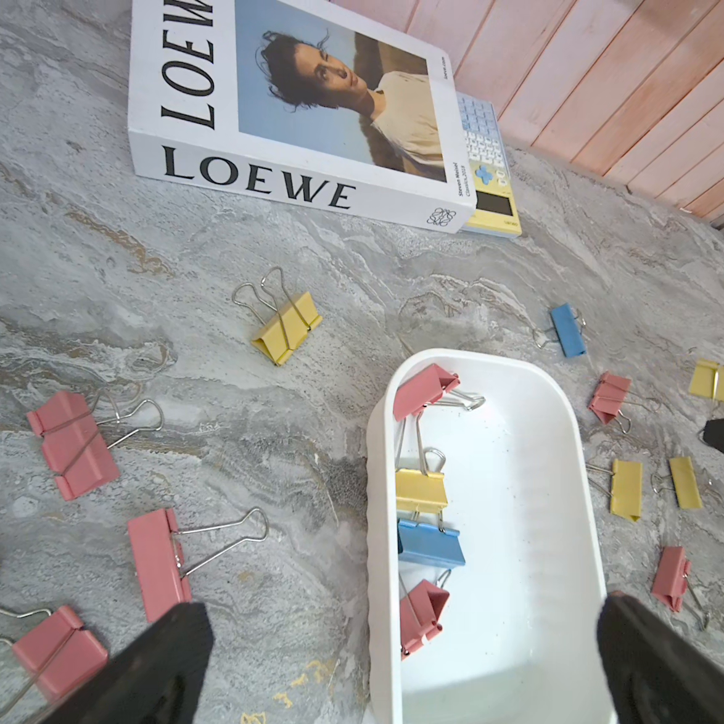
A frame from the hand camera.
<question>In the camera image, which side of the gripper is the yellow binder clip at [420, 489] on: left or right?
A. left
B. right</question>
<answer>B.</answer>
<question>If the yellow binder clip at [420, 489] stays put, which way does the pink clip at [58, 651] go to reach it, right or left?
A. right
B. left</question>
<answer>A.</answer>
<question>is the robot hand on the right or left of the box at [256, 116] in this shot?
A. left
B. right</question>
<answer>B.</answer>
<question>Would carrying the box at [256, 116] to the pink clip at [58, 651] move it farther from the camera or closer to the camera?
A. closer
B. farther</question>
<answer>A.</answer>
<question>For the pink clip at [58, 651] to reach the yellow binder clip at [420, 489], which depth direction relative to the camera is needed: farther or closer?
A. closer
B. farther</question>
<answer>B.</answer>
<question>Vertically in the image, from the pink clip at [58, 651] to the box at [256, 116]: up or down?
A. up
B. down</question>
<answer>A.</answer>
